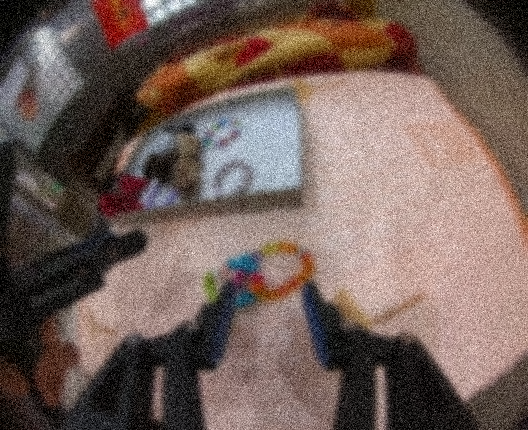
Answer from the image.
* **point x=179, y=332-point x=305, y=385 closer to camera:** point x=179, y=332
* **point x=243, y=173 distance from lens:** 25.7 centimetres
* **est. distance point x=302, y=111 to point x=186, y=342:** 34.7 centimetres
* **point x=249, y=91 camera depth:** 32.1 centimetres
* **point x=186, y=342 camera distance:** 6.6 centimetres
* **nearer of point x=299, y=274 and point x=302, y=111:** point x=299, y=274
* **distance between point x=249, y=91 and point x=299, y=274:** 34.6 centimetres
